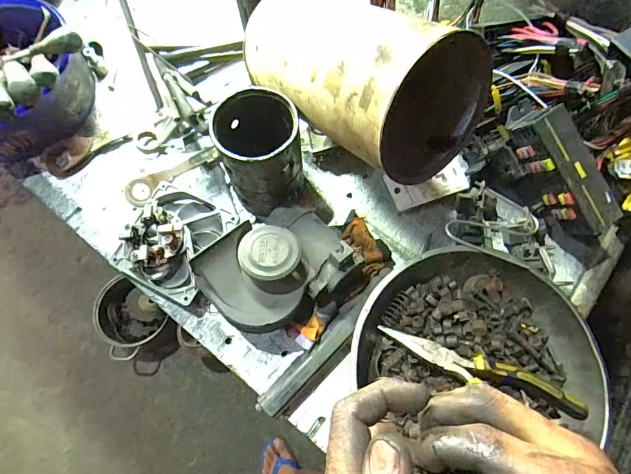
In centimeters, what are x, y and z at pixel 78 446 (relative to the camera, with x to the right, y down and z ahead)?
(-72.9, 64.4, 118.7)

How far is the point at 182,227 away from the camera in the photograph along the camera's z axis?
455mm

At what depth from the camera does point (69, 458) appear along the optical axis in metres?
1.17

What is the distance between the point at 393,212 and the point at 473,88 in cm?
18.5

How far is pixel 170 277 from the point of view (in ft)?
1.51

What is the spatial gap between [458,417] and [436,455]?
0.02 m

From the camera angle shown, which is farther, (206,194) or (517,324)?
(206,194)

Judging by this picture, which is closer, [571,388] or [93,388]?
[571,388]

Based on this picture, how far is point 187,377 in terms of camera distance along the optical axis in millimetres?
1287

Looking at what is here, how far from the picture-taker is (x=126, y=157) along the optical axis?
0.54 meters

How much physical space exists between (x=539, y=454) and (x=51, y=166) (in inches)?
23.86

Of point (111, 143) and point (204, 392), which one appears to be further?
point (204, 392)

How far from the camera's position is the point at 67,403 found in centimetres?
121.8

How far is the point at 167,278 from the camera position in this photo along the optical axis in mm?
462

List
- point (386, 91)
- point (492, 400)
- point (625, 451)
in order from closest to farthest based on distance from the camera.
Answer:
point (492, 400)
point (386, 91)
point (625, 451)

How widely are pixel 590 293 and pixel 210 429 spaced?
1.18 meters

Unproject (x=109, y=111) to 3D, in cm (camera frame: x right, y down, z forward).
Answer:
(-30.4, -18.4, 56.9)

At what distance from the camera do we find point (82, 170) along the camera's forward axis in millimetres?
531

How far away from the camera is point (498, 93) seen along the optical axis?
454mm

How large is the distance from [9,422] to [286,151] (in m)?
1.43

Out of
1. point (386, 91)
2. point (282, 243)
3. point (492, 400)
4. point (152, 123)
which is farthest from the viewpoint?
point (152, 123)

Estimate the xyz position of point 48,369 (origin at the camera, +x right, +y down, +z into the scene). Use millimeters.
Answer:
(-882, 439, 1277)

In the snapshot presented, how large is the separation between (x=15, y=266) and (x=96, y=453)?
747 millimetres
